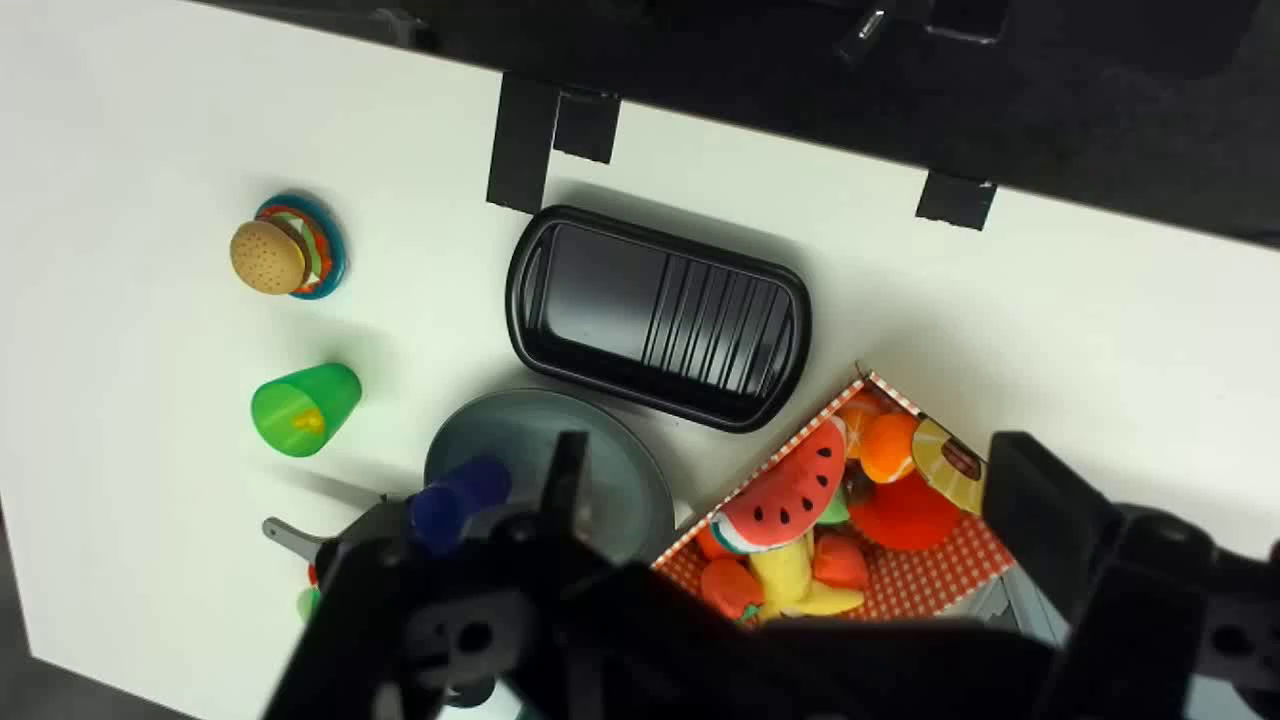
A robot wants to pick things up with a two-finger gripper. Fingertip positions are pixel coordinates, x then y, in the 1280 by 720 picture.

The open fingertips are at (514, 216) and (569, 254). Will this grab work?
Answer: Yes

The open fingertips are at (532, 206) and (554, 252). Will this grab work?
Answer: No

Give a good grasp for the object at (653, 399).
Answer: [[656, 270], [668, 200]]

